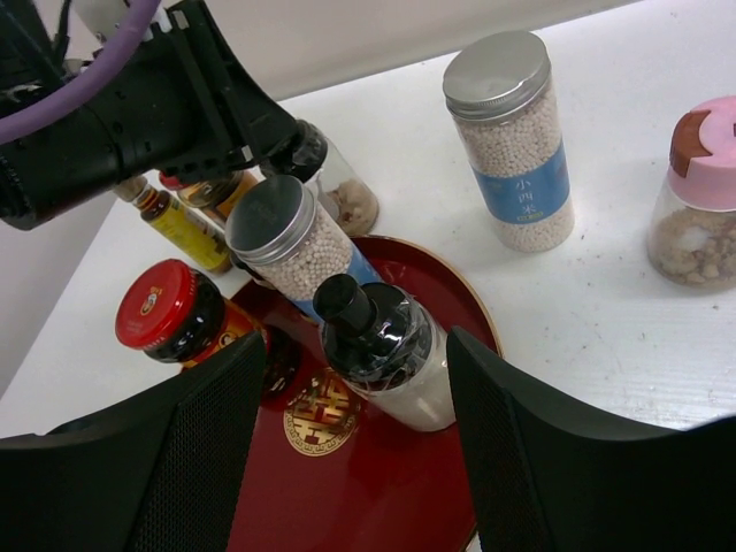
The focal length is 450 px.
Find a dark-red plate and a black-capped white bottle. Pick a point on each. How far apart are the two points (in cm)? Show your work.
Dark-red plate: at (380, 506), depth: about 30.3 cm
Black-capped white bottle: at (385, 357), depth: about 22.7 cm
Offset in the image plane: about 11.4 cm
Depth offset = 30.3 - 22.7 = 7.6 cm
Total distance = sqrt(offset in the image plane^2 + depth offset^2) = sqrt(11.4^2 + 7.6^2) = 13.7 cm
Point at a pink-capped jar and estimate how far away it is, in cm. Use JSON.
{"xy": [695, 196], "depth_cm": 22.7}
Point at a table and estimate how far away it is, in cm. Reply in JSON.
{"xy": [598, 311], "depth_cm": 30.4}
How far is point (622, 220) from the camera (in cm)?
32.8
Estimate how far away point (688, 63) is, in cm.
36.8
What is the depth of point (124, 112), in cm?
22.8
